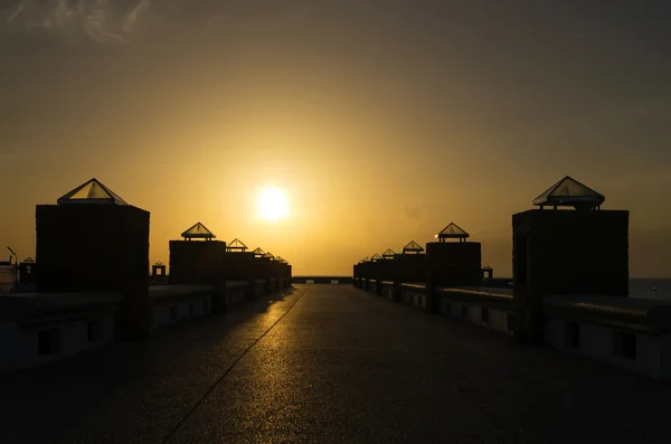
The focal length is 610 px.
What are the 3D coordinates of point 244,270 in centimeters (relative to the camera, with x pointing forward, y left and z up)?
(5062, 762, -402)

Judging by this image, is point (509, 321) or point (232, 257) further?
point (232, 257)

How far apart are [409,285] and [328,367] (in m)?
28.2

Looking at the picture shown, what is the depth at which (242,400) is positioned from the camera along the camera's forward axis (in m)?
9.22

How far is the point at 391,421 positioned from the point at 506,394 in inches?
105

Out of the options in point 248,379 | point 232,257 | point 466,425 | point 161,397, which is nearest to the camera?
point 466,425

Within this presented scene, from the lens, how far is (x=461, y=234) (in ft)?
109

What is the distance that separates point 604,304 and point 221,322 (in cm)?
1597

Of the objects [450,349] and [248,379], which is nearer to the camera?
[248,379]

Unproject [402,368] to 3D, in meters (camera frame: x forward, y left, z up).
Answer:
(12.43, -1.37, -3.01)

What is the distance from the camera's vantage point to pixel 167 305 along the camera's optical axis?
902 inches

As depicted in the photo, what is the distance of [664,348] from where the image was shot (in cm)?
1105

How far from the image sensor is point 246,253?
51438 mm

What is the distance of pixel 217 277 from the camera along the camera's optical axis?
104 feet

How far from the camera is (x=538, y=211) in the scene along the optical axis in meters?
16.6

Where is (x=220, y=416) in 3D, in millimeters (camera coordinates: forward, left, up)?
(8195, 1552, -2635)

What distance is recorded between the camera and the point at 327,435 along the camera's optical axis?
23.9ft

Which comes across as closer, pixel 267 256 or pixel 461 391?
pixel 461 391

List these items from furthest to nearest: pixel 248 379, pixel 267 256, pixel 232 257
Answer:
1. pixel 267 256
2. pixel 232 257
3. pixel 248 379

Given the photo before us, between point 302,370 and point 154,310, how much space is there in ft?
35.5

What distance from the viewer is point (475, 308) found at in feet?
78.3

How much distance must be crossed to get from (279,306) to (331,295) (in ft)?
58.4

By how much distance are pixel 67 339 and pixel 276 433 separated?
8.42 meters
